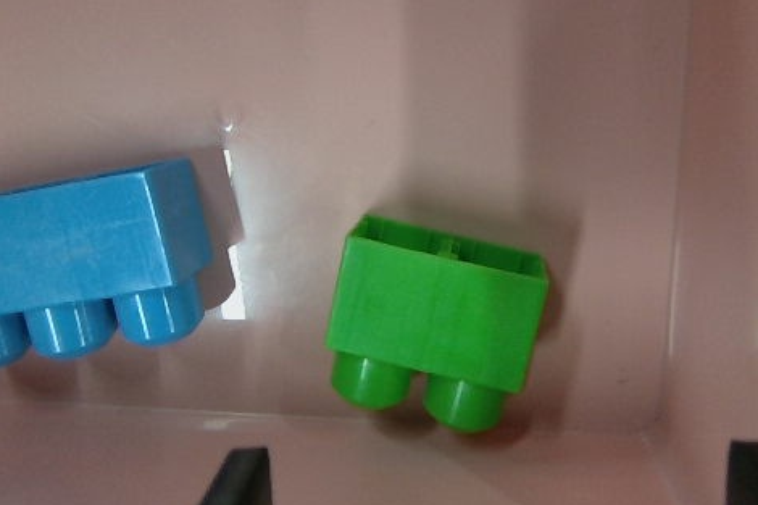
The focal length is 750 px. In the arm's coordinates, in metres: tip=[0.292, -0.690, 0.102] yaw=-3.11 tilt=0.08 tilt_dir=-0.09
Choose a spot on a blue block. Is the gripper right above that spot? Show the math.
Blue block: pixel (42, 267)
Going straight down, the gripper lands at: (498, 361)
Error right in the image ≈ -0.142 m
Error up in the image ≈ 0.032 m
Image right, in the arm's axes = (cos(yaw), sin(yaw)) = (cos(-3.11), sin(-3.11)) = (-1.000, -0.032)
Image up, in the arm's axes = (-sin(yaw), cos(yaw)) = (0.032, -1.000)
Move = error right × image right + error up × image up = -0.142 × (-1.000, -0.032) + 0.032 × (0.032, -1.000) = (0.143, -0.027) m
New position = tip + move = (0.292, -0.690) + (0.143, -0.027) = (0.435, -0.717) m
Distance to move = √(0.143² + (-0.027)²) = 0.146 m
Lined up (within 0.02 m)? 0.146 ≥ 0.02, so no
